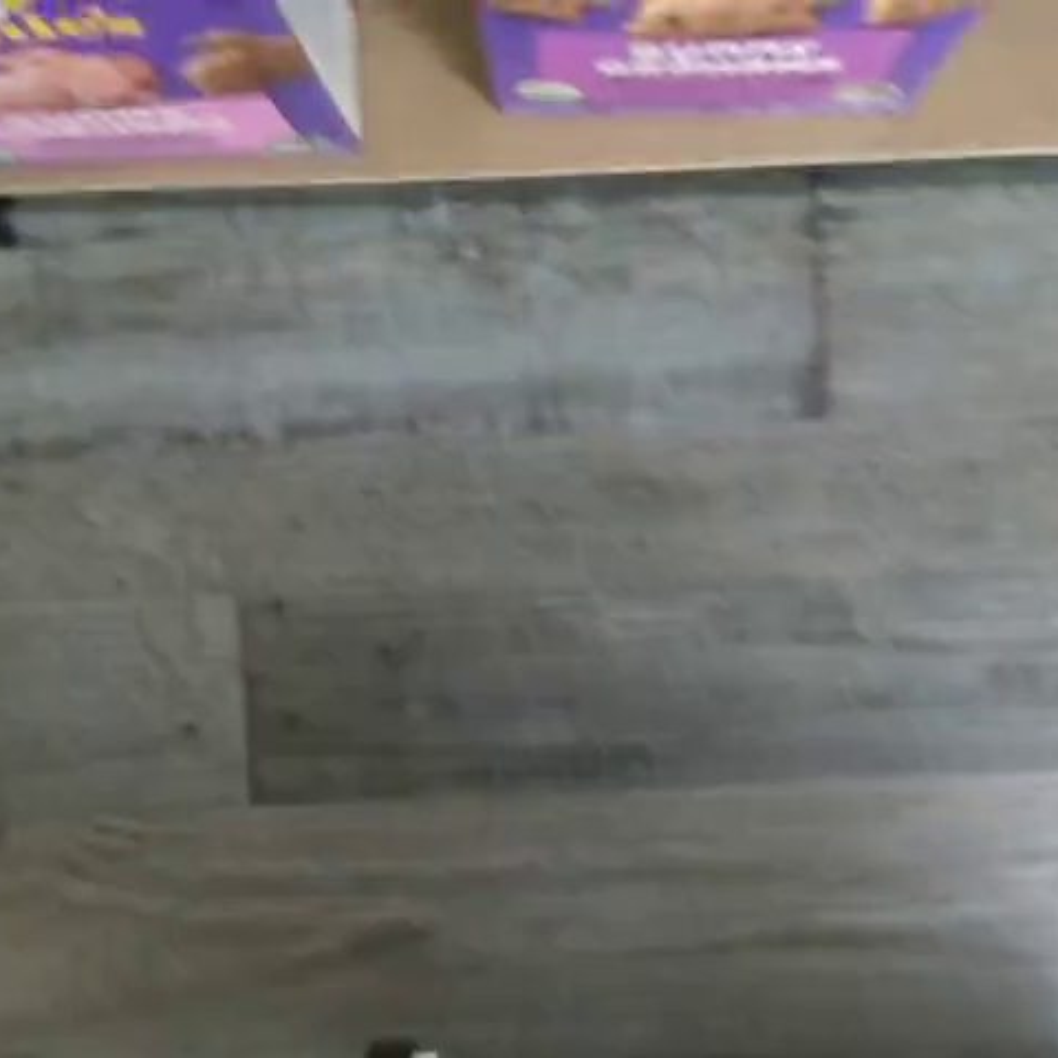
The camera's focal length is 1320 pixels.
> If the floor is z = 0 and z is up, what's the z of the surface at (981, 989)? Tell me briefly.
It's 0.0 inches up.
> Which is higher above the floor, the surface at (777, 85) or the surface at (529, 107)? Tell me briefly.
It's the surface at (777, 85).
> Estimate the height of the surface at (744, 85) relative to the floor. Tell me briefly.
Its height is 4.0 inches.
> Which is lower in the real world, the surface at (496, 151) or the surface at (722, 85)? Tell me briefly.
The surface at (496, 151) is lower.
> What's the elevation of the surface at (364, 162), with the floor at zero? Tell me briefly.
It's 2.8 inches up.
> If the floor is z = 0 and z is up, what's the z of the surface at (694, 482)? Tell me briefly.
Its height is 0.0 inches.
